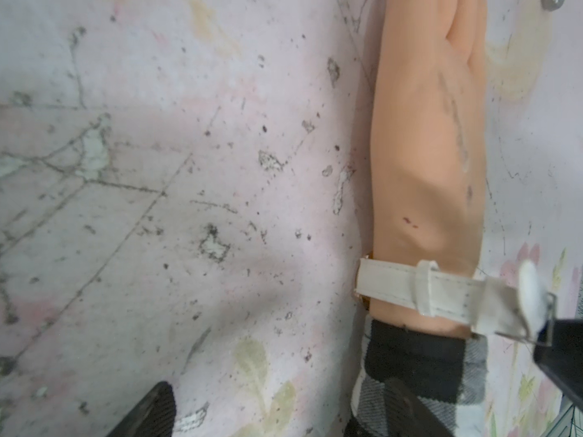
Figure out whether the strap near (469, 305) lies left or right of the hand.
The strap near (469, 305)? right.

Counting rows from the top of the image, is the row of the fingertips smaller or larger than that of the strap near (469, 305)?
The row number is larger for the fingertips.

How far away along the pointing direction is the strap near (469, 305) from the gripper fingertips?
That'd be 2.1 cm.

